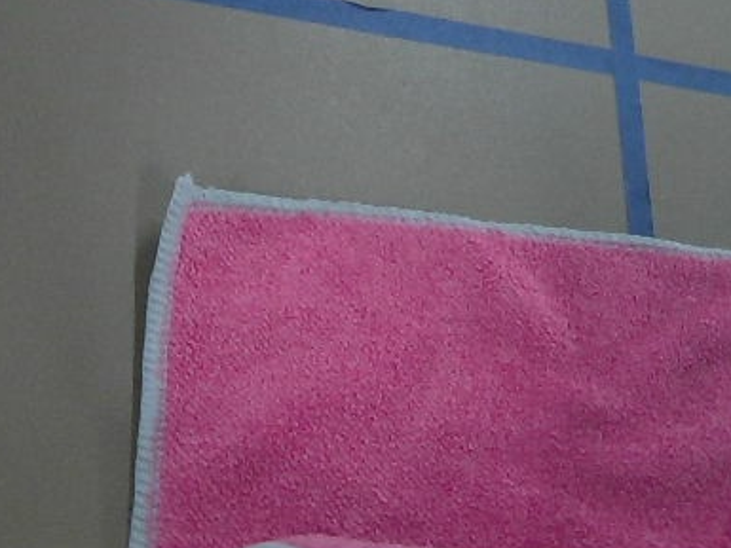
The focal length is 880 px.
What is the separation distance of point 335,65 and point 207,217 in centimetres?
6.8

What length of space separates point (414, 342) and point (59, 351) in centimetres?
9.8

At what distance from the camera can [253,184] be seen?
0.26 metres

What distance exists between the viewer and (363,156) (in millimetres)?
271

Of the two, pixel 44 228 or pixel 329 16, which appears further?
pixel 329 16

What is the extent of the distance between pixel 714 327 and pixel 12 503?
8.58 inches

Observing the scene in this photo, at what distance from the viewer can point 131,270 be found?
239mm

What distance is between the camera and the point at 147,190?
9.68 inches

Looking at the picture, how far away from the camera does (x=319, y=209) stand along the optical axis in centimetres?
25.8

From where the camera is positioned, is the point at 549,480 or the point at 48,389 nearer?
the point at 48,389

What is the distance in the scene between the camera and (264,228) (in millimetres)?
251

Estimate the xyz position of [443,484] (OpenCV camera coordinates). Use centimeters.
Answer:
(2.2, 5.9, 25.0)

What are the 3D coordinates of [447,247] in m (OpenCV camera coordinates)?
(0.025, -0.008, 0.267)

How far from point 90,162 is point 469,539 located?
0.15 metres

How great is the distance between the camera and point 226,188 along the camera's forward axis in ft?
0.83

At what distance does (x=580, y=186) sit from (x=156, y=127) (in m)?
0.14

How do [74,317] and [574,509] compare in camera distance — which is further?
[574,509]

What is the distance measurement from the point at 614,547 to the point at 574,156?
12.4 centimetres

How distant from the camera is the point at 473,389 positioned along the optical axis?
260 millimetres

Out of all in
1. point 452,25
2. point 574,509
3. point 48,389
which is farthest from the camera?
point 452,25

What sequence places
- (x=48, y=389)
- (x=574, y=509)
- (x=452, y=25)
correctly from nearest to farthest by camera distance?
(x=48, y=389), (x=574, y=509), (x=452, y=25)

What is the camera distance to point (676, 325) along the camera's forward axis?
288 millimetres

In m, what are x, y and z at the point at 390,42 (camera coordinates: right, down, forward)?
(0.008, -0.075, 0.284)
